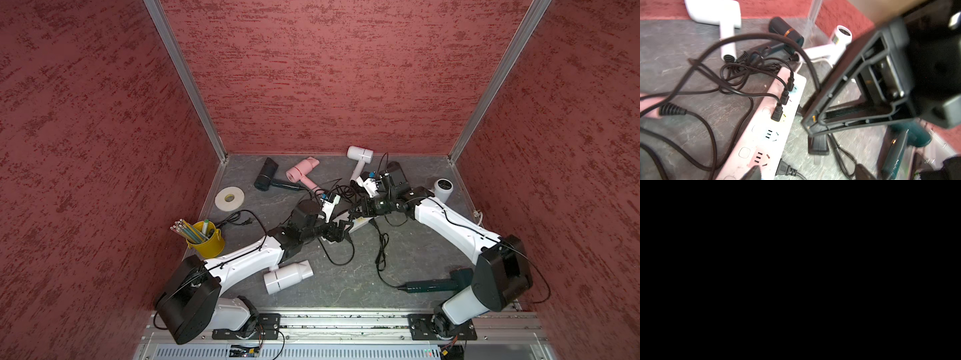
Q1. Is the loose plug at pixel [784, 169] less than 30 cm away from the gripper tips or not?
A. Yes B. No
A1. A

